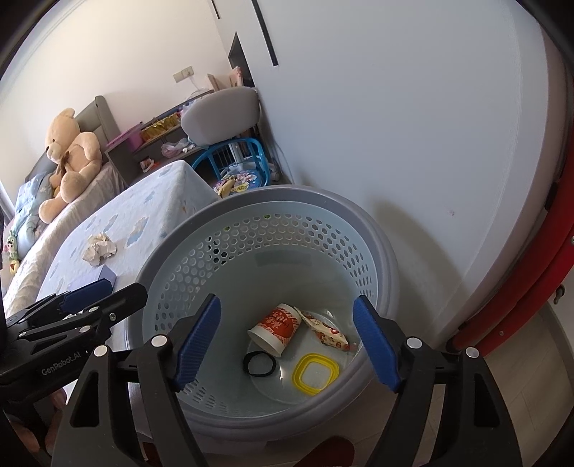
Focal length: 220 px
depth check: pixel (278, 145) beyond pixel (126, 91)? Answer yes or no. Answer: No.
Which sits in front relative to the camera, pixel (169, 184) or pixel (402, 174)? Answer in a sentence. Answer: Pixel (402, 174) is closer.
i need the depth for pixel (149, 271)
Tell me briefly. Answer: Maybe 21.8 centimetres.
